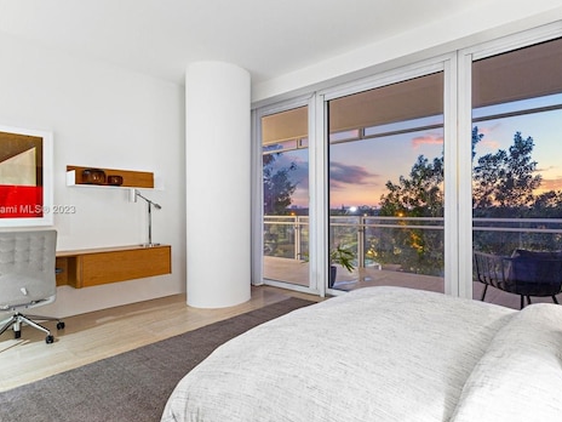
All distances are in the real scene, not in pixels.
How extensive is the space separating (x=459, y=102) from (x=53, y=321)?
4366 millimetres

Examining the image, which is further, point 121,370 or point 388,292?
point 121,370

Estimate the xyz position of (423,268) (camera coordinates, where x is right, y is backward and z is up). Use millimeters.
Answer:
(1441, -3558, -580)

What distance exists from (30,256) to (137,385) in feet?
5.00

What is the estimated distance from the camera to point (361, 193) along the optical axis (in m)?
4.08

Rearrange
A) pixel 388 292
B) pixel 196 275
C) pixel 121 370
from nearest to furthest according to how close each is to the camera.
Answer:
pixel 388 292 → pixel 121 370 → pixel 196 275

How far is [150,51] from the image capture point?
380 cm

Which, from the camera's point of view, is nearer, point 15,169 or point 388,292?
point 388,292

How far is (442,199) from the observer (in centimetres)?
339

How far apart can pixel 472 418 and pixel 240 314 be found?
3.07 metres

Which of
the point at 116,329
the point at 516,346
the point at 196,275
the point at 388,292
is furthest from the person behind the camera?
the point at 196,275

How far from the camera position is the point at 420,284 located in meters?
3.56

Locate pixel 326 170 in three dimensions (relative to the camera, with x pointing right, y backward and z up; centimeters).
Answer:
(56, -435, 49)

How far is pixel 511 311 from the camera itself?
183cm

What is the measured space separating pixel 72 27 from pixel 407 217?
11.8ft

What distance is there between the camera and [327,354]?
1370mm

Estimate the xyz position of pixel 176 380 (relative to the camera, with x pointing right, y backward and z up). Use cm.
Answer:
(-66, -237, -107)

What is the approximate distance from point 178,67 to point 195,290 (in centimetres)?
252

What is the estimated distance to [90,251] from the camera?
12.3 feet

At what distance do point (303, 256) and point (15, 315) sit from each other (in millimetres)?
2922

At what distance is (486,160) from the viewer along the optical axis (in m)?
3.08

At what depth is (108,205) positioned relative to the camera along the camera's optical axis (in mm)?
4192

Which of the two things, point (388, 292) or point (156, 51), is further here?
point (156, 51)
